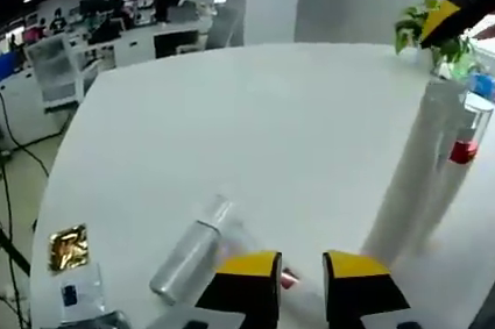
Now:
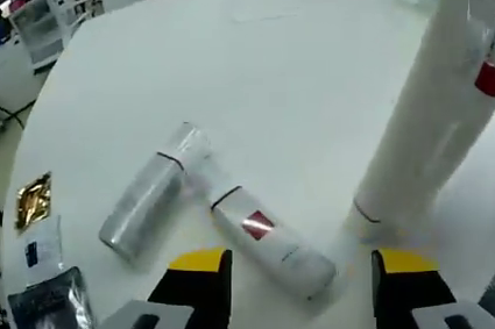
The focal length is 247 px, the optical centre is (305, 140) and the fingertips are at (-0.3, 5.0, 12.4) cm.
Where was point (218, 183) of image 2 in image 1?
[250, 245]
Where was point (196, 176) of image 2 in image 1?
[230, 238]
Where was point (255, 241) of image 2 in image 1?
[285, 290]
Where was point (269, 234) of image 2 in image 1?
[296, 284]
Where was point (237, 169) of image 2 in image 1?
[262, 233]
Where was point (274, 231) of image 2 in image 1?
[299, 283]
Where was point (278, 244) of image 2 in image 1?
[302, 292]
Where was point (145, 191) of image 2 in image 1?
[189, 251]
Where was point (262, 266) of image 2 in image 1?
[290, 309]
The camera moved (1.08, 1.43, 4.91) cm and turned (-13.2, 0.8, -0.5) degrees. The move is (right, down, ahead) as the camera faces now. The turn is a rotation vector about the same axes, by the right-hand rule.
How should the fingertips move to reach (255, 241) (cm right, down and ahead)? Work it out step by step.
Match in image 1: (285, 290)
Lens distortion: large, but it has little effect on this depth
With the camera's turn undone = (285, 290) rotated by (13.2, -0.8, 0.5) degrees = (283, 221)
Disparity in x = 283 - 255 = 28 px
Pixels from centre = 283 - 305 = -22 px
Depth = (focal length * move right - pixels from centre * move ahead) / disparity = (247 * 1.08 - (-22) * 4.91) / 28 = (266.76 - (-108.02)) / 28 = 374.78 / 28 = 13.4 cm
Right of the camera ≈ -2.9 cm
Down from the camera ≈ 5.9 cm
From the fingertips = (right, down, depth) - fingertips = (-2.9, 5.9, 13.4) - (-0.3, 5.0, 12.4) = (-2.6, 0.9, 1.0) cm
Would closing now pinch that exact spot? maybe
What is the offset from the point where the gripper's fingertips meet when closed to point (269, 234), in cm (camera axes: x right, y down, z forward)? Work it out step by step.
Match in image 1: (296, 284)
Lens distortion: large, but it has little effect on this depth
With the camera's turn undone = (296, 284) rotated by (13.2, -0.8, 0.5) degrees = (293, 216)
Disparity in x = 293 - 269 = 24 px
Pixels from centre = 293 - 305 = -12 px
Depth = (focal length * move right - pixels from centre * move ahead) / disparity = (247 * 1.08 - (-12) * 4.91) / 24 = (266.76 - (-58.92)) / 24 = 325.68 / 24 = 13.6 cm
Right of the camera ≈ -2.1 cm
Down from the camera ≈ 5.5 cm
From the fingertips = (right, down, depth) - fingertips = (-2.1, 5.5, 13.6) - (-0.3, 5.0, 12.4) = (-1.8, 0.5, 1.2) cm
Would closing now pinch that exact spot? maybe
